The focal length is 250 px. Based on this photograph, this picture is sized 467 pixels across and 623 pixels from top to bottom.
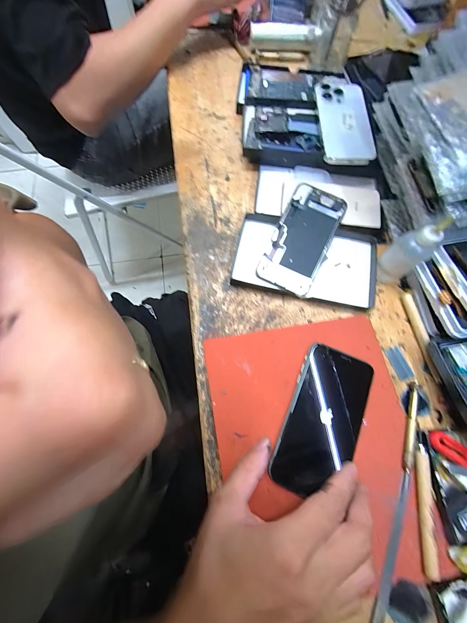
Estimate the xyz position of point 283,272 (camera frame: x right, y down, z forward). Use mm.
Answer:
(62, -49, 313)

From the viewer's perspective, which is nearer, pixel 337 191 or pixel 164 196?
pixel 337 191

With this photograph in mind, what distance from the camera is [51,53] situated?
333 mm

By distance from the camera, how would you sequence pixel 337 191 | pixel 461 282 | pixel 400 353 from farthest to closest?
1. pixel 337 191
2. pixel 400 353
3. pixel 461 282

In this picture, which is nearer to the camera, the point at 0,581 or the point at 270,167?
the point at 0,581

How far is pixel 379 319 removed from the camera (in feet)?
1.011

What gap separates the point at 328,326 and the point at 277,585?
225 millimetres

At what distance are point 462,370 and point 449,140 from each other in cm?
21.1

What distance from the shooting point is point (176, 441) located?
1.252 feet

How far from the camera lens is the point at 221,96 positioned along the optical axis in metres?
0.424

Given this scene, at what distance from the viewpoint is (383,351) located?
11.65 inches

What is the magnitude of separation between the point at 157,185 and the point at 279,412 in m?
0.722

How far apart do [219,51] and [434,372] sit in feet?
2.081

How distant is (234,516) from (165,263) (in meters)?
1.062

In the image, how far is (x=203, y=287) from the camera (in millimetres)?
312

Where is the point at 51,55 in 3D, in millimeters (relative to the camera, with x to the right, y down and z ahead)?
(-246, -345, 335)

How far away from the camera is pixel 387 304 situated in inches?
12.41

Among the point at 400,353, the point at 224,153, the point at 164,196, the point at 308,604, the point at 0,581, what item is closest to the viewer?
the point at 308,604

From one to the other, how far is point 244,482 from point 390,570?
167mm

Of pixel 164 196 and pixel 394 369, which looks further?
pixel 164 196

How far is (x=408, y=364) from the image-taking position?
0.291 metres

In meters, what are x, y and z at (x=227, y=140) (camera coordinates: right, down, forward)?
(-0.010, -0.271, 0.393)

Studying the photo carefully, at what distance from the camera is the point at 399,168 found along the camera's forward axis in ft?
0.965
